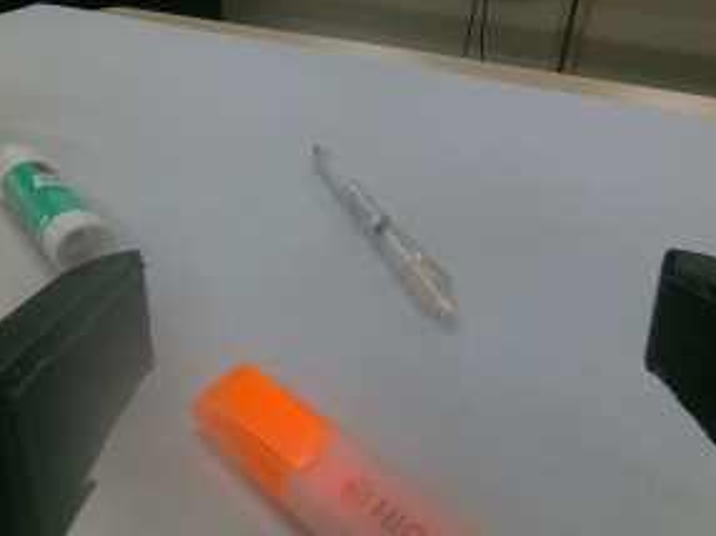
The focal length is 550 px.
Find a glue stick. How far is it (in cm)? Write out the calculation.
Position in the image: (63, 226)
Endpoints: (25, 224), (68, 190)
Apparent span = sqrt((68 - 25)^2 + (224 - 190)^2) = 55 px
Actual span ≈ 2.2 cm
Depth = focal length * actual span / apparent span = 550 * 2.2 / 55 = 22.0 cm
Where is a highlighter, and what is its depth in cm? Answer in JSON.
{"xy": [326, 479], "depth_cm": 13.8}
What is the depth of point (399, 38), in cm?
157.0
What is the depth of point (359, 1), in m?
1.56
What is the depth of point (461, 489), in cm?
15.2
